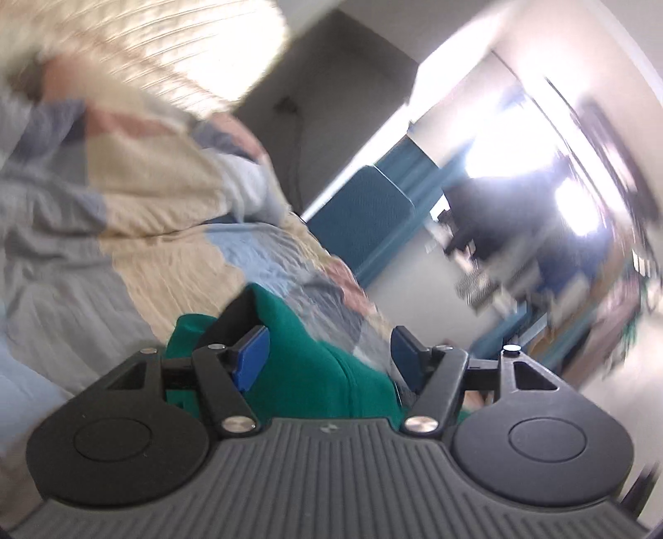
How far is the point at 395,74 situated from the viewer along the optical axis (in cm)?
128.0

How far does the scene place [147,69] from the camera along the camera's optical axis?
0.593 metres

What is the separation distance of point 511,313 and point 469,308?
0.414 metres

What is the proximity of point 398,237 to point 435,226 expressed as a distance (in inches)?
12.91

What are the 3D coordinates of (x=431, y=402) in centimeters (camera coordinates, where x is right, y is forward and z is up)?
(2.4, 7.0, -3.4)

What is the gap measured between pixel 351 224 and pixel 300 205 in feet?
0.951

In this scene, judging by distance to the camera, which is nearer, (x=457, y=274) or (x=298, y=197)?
(x=298, y=197)

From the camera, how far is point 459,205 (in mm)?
1759

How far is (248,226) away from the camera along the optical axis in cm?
70.8

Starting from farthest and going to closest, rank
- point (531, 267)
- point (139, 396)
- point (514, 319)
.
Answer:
point (514, 319) > point (531, 267) > point (139, 396)

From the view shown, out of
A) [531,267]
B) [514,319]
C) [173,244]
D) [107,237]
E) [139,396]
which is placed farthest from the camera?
[514,319]

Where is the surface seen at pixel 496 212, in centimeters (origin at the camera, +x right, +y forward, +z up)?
(82.5, 142.5, 26.4)

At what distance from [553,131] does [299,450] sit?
2.426m

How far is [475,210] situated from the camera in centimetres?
154.8

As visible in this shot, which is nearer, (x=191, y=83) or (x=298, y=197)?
(x=191, y=83)

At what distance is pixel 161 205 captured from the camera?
1.385 feet

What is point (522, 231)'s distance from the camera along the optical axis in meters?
1.404

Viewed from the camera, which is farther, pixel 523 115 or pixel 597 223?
pixel 523 115

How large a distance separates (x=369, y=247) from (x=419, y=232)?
1039 millimetres

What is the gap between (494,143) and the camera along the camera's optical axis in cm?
213.1

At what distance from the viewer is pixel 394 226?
160.5cm

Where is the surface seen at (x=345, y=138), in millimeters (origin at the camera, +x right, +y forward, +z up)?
(58, 1524, 653)

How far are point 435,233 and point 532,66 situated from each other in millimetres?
1631
